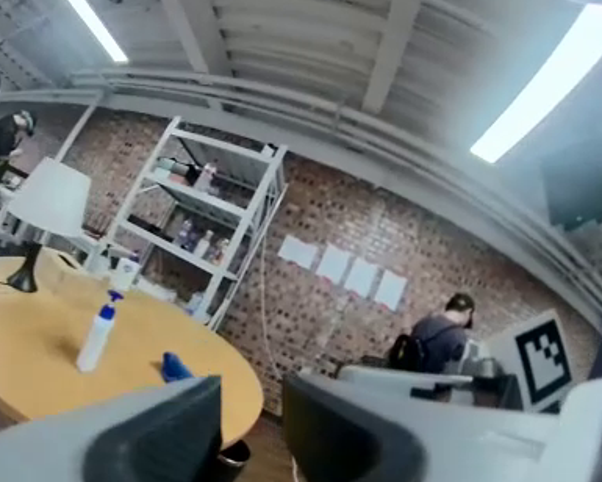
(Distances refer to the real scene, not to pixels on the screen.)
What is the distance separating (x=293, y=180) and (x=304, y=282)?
0.92 meters

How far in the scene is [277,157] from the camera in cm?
152.9

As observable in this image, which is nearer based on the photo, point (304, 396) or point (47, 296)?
point (304, 396)

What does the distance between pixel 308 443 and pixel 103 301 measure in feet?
2.78

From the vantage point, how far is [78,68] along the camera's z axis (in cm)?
193.6

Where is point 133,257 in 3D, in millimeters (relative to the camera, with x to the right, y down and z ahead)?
(-711, 62, 843)

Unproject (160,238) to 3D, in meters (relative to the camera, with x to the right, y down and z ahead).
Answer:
(-0.910, -0.028, 1.357)

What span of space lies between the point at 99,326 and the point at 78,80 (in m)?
4.14

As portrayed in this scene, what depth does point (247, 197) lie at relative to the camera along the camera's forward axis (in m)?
2.08

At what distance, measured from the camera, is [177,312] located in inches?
38.29

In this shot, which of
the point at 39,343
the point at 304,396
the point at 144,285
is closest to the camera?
the point at 304,396

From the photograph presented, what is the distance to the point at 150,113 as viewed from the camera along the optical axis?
232.1 cm

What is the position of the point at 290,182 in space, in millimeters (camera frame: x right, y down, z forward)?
(-90, -534, 2139)

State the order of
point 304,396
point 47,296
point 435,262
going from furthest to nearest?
point 435,262
point 47,296
point 304,396

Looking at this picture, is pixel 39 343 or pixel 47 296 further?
pixel 47 296

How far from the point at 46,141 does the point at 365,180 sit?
4.28 meters

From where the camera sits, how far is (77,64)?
6.362 ft

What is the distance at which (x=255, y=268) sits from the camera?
1930mm

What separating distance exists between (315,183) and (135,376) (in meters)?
2.02

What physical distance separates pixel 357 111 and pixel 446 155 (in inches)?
30.63

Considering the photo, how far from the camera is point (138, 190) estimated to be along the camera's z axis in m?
1.46

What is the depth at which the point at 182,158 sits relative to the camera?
217.7cm

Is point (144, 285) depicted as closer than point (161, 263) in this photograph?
Yes
